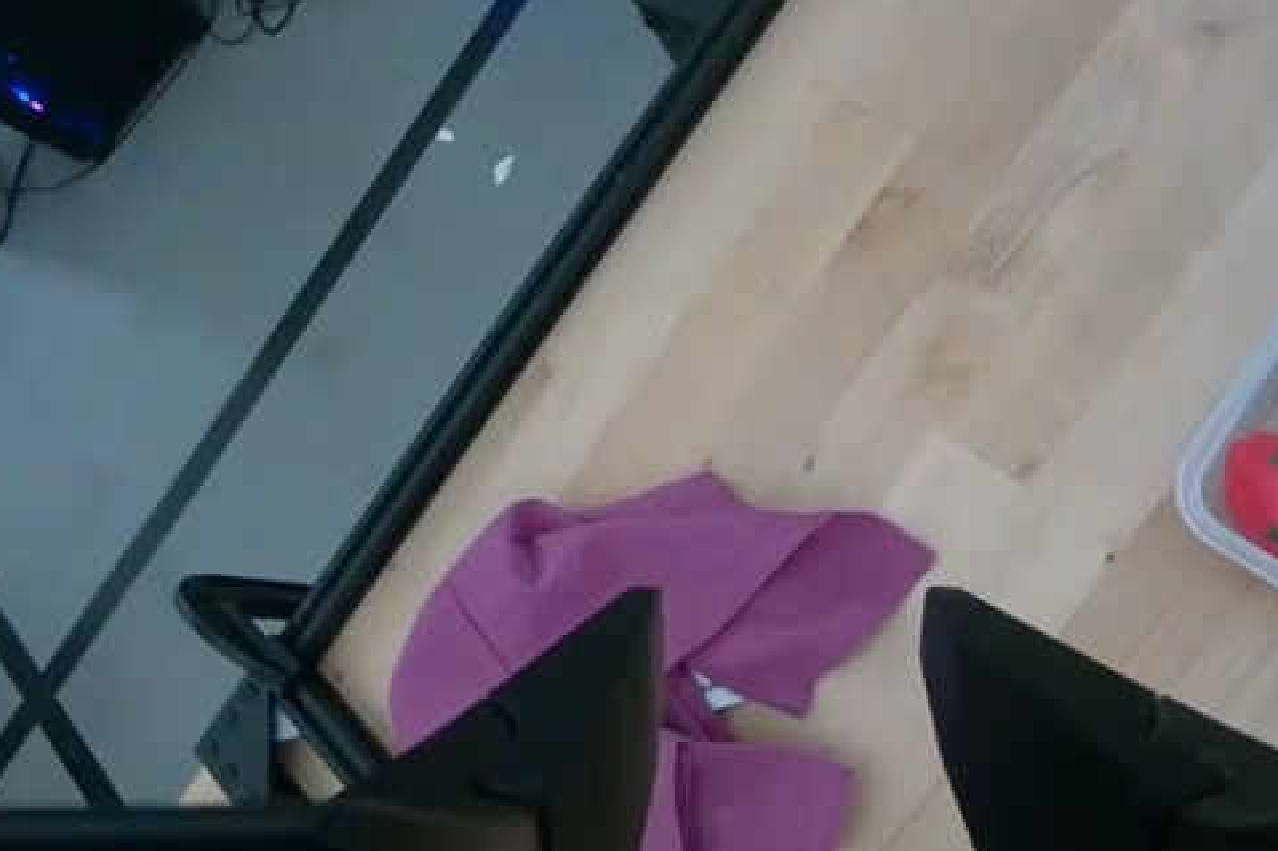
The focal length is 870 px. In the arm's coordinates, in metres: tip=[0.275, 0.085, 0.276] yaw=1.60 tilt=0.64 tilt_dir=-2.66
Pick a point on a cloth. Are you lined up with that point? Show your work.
Cloth: at (713, 622)
Spot straight below the gripper: (952, 662)
Gap right in the picture ≈ -0.103 m
Gap up in the picture ≈ 0.018 m
Picture right, in the arm's axes = (cos(yaw), sin(yaw)) = (cos(1.60), sin(1.60)) = (-0.029, 1.000)
Picture up, in the arm's axes = (-sin(yaw), cos(yaw)) = (-1.000, -0.029)
Move = gap right × picture right + gap up × picture up = -0.103 × (-0.029, 1.000) + 0.018 × (-1.000, -0.029) = (-0.015, -0.104) m
Goal = tip + move = (0.275, 0.085) + (-0.015, -0.104) = (0.260, -0.019) m
Length of the move = √((-0.015)² + (-0.104)²) = 0.105 m
Lined up (within 0.02 m)? 0.105 ≥ 0.02, so no
